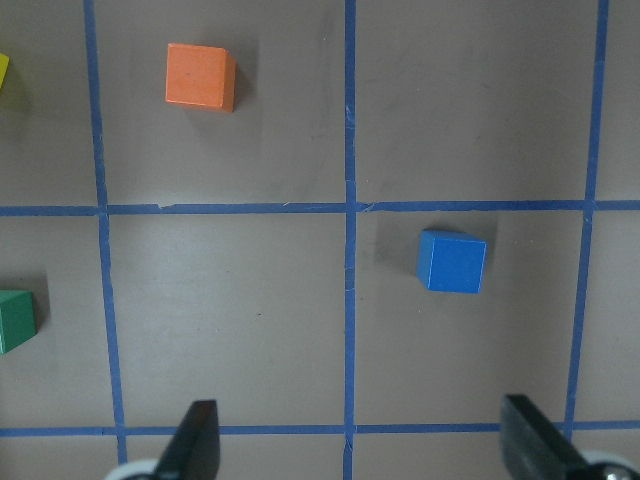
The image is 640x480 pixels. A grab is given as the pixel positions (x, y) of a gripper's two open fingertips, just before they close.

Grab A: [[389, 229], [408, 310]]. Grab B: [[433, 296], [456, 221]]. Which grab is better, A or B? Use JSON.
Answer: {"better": "B", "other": "misses"}

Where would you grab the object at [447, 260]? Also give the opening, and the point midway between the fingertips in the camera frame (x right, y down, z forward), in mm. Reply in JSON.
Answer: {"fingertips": [[409, 284], [485, 231]], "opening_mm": 90, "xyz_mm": [118, 21, 451]}

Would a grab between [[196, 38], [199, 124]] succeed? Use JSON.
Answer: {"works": true}

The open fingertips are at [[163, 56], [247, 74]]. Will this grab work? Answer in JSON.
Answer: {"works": true}

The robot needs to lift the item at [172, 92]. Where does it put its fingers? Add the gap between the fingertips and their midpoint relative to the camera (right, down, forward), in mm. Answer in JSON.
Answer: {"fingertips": [[174, 117], [236, 45]], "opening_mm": 87, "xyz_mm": [-110, -141, 420]}

